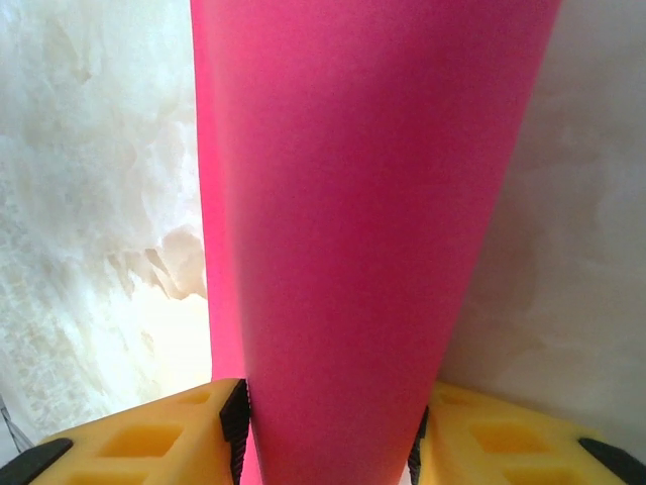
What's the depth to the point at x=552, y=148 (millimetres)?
62 mm.
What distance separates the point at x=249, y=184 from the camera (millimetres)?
65 mm.
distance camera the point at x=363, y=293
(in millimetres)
63 mm.
